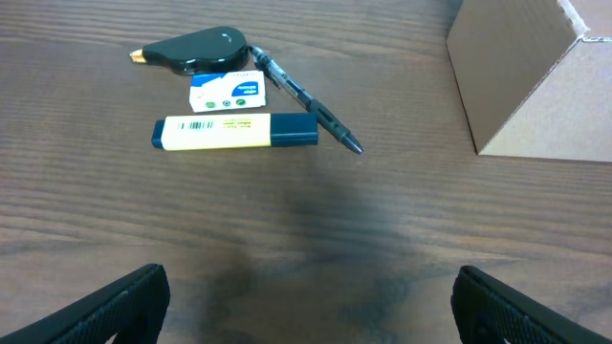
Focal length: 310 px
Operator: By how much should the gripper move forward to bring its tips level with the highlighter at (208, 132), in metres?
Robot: ~0.134 metres
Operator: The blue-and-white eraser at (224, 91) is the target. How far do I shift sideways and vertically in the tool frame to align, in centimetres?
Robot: left: 6.3 centimetres, then up: 2.5 centimetres
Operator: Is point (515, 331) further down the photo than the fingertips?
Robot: yes
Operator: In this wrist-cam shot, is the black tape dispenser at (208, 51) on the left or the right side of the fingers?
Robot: left
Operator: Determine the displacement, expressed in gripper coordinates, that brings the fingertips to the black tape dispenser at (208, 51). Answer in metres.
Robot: left: 0.081 metres, then up: 0.050 metres, then forward: 0.200 metres
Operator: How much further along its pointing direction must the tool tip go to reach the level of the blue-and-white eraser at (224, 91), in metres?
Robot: ~0.165 metres
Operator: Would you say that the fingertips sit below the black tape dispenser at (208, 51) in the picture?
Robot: yes
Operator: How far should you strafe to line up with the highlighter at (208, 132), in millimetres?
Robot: left: 68 millimetres
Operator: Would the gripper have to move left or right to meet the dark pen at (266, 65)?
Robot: left
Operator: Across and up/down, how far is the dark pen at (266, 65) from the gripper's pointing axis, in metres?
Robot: left: 0.035 metres, then up: 0.038 metres
